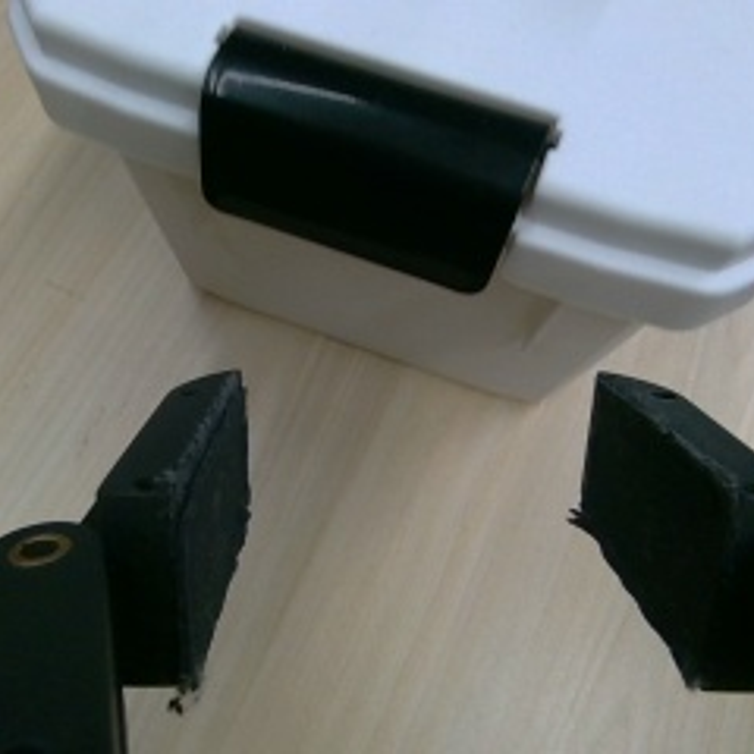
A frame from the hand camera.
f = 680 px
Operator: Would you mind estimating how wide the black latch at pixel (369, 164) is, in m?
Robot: 0.035 m.
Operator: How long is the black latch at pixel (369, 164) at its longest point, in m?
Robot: 0.065 m.
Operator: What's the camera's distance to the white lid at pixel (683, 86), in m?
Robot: 0.136 m.
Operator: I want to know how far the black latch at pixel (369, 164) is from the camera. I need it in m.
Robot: 0.132 m.
